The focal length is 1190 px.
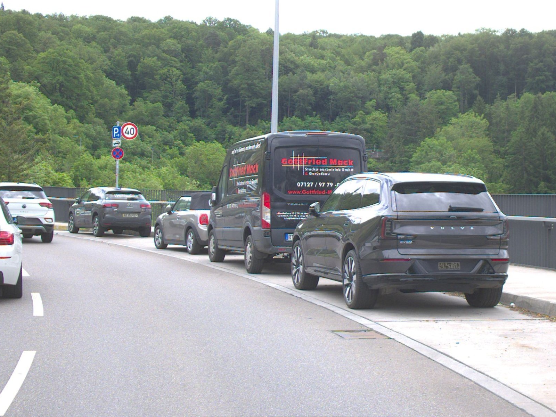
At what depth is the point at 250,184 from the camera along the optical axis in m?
22.1

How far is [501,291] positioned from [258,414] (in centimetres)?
751

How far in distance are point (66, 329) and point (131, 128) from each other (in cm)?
2832

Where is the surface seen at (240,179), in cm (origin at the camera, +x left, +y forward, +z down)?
(71, 2261, -55)

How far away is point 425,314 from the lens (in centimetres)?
1483

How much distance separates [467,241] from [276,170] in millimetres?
6694

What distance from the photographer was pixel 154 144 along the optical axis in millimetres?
41246

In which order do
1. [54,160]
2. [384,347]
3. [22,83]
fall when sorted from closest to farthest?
[384,347]
[54,160]
[22,83]

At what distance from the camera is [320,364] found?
417 inches

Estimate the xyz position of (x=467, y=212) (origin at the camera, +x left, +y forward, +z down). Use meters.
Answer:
(-2.27, 14.29, 0.05)

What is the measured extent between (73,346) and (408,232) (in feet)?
15.1

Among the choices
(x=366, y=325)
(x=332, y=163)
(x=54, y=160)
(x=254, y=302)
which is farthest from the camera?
(x=54, y=160)

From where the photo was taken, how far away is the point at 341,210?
16.9m

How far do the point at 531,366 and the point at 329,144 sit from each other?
1054 centimetres

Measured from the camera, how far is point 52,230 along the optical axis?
30.3 m

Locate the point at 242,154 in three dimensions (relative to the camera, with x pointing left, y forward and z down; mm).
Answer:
(691, 22862, -1035)

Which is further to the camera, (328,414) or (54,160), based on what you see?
(54,160)

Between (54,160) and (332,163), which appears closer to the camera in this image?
(332,163)

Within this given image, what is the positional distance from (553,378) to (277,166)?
11009 mm

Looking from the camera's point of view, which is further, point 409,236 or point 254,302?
point 254,302

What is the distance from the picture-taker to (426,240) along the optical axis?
560 inches

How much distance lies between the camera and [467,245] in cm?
1425

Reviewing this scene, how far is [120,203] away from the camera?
117 ft
